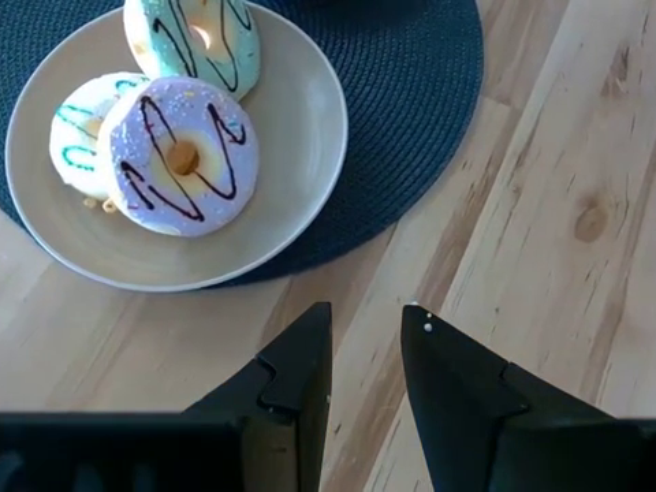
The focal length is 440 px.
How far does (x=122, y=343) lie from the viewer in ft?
0.837

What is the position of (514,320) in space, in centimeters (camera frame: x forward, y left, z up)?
(25.9, -11.1, -4.4)

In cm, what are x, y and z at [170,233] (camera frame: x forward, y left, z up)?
(24.1, 8.5, 0.7)

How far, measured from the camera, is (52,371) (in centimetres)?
25.0

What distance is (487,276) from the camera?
0.268 m

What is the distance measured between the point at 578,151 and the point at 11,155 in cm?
35.3

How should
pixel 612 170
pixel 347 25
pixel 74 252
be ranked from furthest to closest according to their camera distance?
pixel 347 25, pixel 612 170, pixel 74 252

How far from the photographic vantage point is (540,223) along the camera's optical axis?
27.8 centimetres

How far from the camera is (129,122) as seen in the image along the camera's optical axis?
0.215m

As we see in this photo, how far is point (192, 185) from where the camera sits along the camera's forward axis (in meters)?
0.238

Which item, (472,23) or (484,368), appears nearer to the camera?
(484,368)

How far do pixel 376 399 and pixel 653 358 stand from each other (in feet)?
0.540

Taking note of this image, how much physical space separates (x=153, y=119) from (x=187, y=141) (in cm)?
2.0

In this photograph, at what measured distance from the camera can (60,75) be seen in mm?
277

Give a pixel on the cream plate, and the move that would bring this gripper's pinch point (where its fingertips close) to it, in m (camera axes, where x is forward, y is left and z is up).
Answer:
[298,164], offset (0.169, 0.030, 0.071)

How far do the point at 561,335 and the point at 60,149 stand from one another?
30.8cm

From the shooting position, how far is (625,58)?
12.56 inches

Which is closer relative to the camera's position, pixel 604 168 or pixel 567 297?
pixel 567 297
